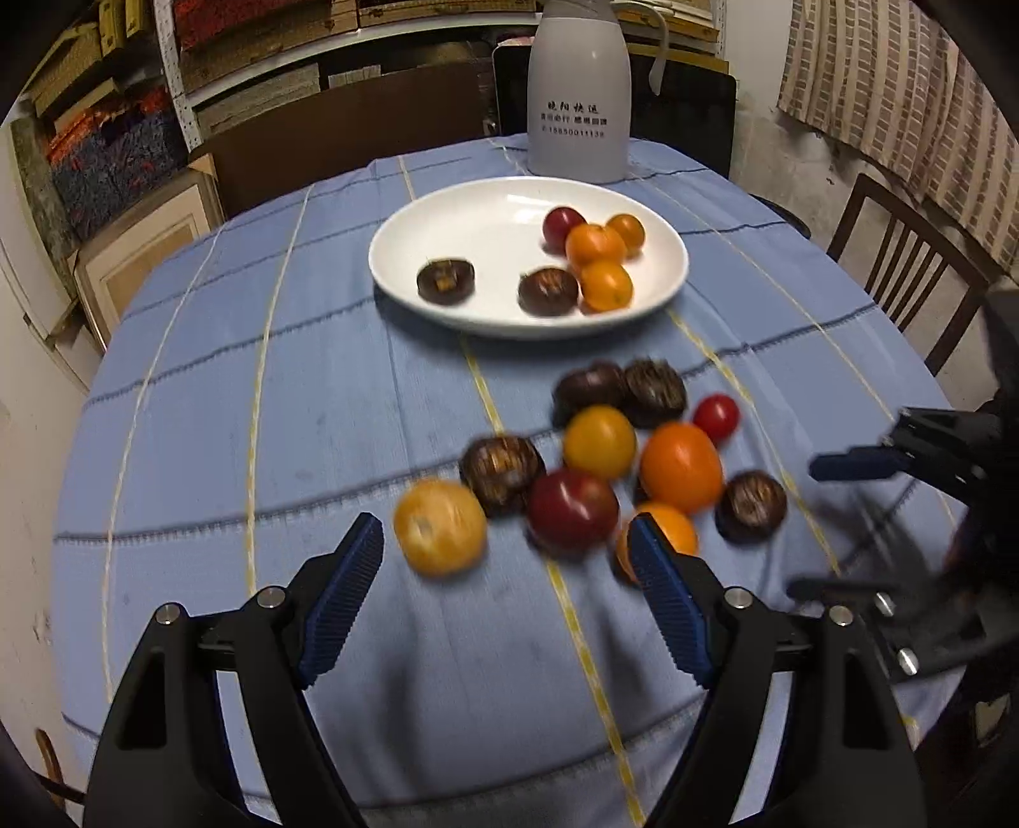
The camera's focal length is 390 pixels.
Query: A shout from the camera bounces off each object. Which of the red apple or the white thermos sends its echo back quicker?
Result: The red apple.
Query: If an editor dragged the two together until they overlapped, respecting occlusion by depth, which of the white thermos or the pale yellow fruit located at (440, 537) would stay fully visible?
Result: The pale yellow fruit.
